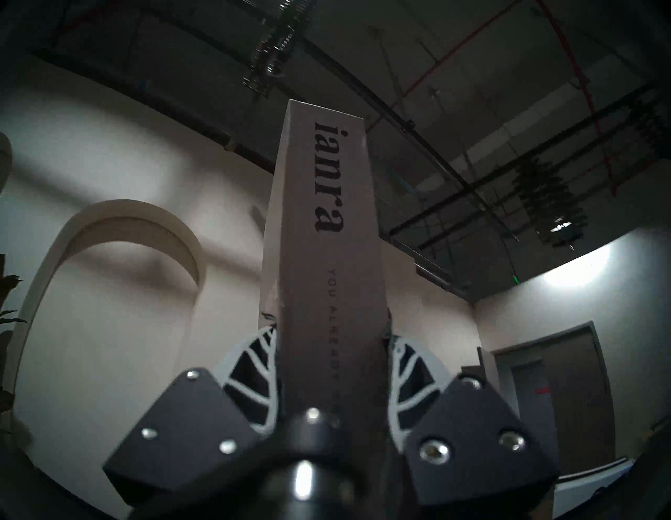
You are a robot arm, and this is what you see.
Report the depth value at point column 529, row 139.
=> 3.54 m
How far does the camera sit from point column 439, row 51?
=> 2.66 m
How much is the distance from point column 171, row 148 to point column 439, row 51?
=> 3.17 m
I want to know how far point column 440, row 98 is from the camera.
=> 3.21 m
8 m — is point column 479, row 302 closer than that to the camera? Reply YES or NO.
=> YES
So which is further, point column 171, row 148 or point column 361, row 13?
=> point column 361, row 13
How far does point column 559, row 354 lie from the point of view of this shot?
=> 2.81 m
